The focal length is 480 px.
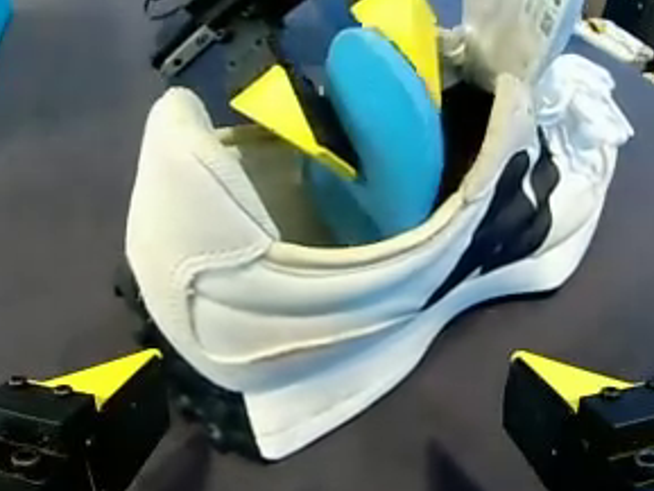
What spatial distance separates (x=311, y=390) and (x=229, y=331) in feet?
0.154

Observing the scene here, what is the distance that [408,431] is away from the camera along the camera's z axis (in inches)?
6.95

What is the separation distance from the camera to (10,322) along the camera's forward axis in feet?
0.642

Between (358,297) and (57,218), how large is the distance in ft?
0.663

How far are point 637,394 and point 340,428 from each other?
0.405ft

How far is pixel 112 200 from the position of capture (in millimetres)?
257

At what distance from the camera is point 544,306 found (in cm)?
21.8

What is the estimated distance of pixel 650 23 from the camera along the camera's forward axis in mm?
1853

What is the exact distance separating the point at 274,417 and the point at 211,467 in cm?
3.7

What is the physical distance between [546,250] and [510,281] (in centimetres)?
2.4

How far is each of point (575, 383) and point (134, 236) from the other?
4.35 inches

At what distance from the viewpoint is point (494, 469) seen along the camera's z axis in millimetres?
164

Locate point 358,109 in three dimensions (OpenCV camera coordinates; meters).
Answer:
(0.009, -0.038, 0.129)

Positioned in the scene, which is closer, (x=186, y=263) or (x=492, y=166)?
(x=186, y=263)

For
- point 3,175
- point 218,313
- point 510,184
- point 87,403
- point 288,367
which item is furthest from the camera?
point 3,175

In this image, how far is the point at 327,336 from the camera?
0.136 metres

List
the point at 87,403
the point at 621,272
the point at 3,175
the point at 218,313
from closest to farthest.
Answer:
the point at 87,403 < the point at 218,313 < the point at 621,272 < the point at 3,175

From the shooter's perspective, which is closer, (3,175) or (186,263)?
(186,263)

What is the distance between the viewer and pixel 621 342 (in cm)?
20.1

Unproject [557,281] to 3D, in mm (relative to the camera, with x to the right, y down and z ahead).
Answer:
(112, 20, 215)

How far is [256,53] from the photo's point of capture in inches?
6.21

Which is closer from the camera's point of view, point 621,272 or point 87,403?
point 87,403

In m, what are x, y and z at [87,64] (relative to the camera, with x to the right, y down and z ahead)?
(-0.221, -0.158, 0.374)
